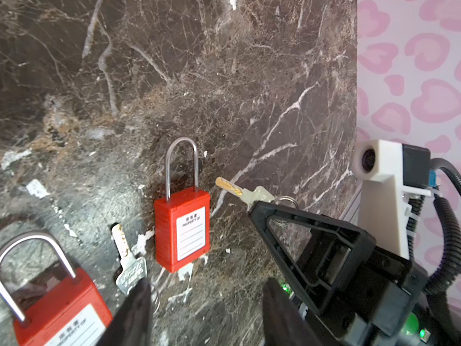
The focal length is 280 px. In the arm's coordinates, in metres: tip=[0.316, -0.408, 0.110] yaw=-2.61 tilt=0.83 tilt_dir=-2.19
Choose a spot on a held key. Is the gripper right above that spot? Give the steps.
Held key: pixel (238, 190)
Spot straight below the gripper: (83, 209)
Error right in the picture ≈ 0.115 m
Error up in the picture ≈ -0.012 m (as if seen from straight overhead; perspective puts the point's pixel above the landing spot)
Picture right, in the arm's axes = (cos(yaw), sin(yaw)) = (cos(-2.61), sin(-2.61)) = (-0.862, -0.507)
Picture up, in the arm's axes = (-sin(yaw), cos(yaw)) = (0.507, -0.862)
Move = error right × picture right + error up × picture up = 0.115 × (-0.862, -0.507) + (-0.012) × (0.507, -0.862) = (-0.105, -0.048) m
Goal = tip + move = (0.316, -0.408) + (-0.105, -0.048) = (0.211, -0.456) m
Length of the move = √((-0.105)² + (-0.048)²) = 0.115 m
Lined up (within 0.02 m)? 0.115 ≥ 0.02, so no
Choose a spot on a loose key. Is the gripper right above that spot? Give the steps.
Loose key: pixel (130, 265)
Spot straight below the gripper: (83, 209)
Error right in the picture ≈ 0.029 m
Error up in the picture ≈ -0.046 m
Picture right, in the arm's axes = (cos(yaw), sin(yaw)) = (cos(-2.61), sin(-2.61)) = (-0.862, -0.507)
Picture up, in the arm's axes = (-sin(yaw), cos(yaw)) = (0.507, -0.862)
Move = error right × picture right + error up × picture up = 0.029 × (-0.862, -0.507) + (-0.046) × (0.507, -0.862) = (-0.048, 0.025) m
Goal = tip + move = (0.316, -0.408) + (-0.048, 0.025) = (0.268, -0.383) m
Length of the move = √((-0.048)² + 0.025²) = 0.054 m
Lined up (within 0.02 m)? 0.054 ≥ 0.02, so no
